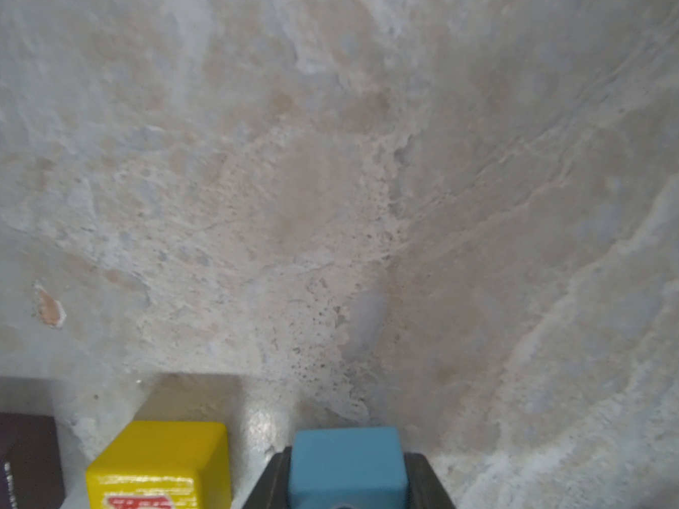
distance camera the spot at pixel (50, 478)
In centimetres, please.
10.1 centimetres
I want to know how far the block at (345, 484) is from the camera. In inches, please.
3.2 inches
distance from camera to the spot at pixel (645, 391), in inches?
3.8 inches
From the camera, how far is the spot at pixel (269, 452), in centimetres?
10.3 centimetres
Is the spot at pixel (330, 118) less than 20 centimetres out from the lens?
Yes
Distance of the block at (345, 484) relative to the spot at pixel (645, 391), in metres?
0.092 metres
